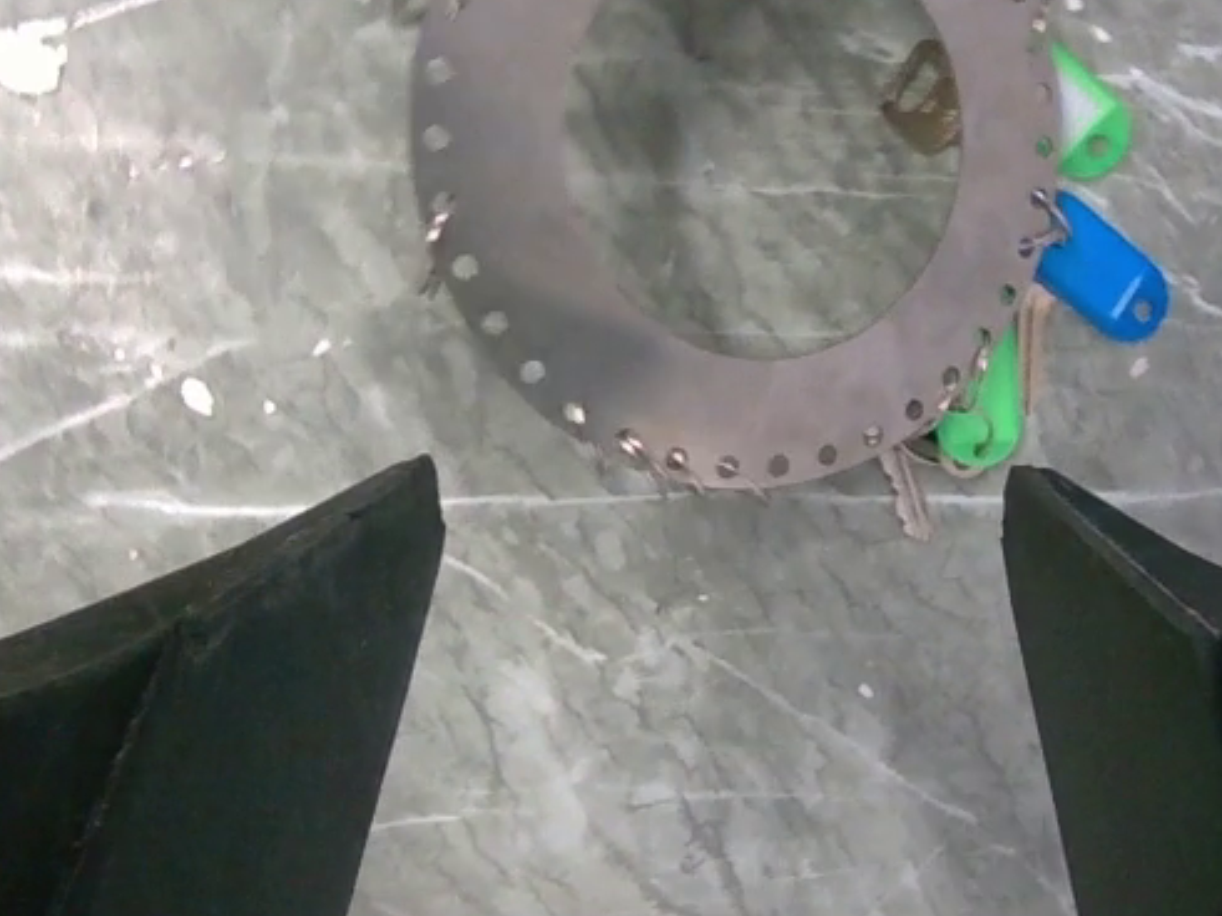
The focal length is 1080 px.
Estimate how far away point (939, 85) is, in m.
0.252
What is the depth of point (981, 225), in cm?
22.9
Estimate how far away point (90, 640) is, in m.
0.087
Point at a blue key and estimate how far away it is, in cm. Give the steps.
Location: (1106, 280)
Endpoints: (1070, 305), (1126, 239)
Apparent size = √((1126 - 1070)² + (305 - 239)²) = 87 px
Actual size ≈ 2.1 cm
Distance = focal length × actual size / apparent size = 1080 × 2.1 / 87 = 26.1 cm
